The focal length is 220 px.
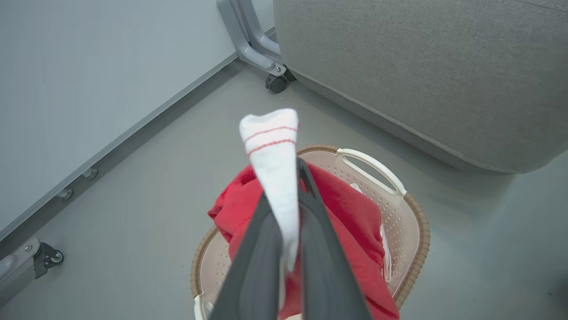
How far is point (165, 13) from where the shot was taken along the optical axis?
0.520 meters

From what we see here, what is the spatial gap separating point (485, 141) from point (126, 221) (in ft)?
2.444

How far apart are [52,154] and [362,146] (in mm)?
746

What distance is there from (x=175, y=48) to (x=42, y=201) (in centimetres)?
53.1

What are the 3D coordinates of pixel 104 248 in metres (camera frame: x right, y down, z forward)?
(-0.434, 0.232, 0.505)

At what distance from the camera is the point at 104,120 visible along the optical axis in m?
0.545

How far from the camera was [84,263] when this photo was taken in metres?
0.492

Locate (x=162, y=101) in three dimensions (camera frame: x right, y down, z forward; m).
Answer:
(-0.353, -0.149, 0.627)

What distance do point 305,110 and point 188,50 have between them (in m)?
0.369

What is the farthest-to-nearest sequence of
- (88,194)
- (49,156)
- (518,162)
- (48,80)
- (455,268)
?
(88,194) > (49,156) > (48,80) > (455,268) > (518,162)

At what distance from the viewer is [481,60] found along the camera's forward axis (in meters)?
0.245

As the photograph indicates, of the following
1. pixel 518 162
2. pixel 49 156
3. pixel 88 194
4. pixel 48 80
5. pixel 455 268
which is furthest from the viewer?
pixel 88 194

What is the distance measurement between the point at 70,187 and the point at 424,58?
0.937m

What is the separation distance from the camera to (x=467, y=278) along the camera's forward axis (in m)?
0.347

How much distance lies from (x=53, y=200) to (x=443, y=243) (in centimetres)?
101.0

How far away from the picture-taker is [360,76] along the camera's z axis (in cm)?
38.9

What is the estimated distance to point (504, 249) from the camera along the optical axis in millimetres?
356

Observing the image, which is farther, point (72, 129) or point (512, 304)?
point (72, 129)

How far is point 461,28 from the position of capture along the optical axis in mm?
244

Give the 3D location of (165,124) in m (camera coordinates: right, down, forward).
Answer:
(-0.381, -0.091, 0.695)

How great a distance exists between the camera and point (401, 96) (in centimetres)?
35.1

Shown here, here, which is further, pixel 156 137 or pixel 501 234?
pixel 156 137

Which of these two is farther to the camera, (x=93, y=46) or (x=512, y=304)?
(x=93, y=46)
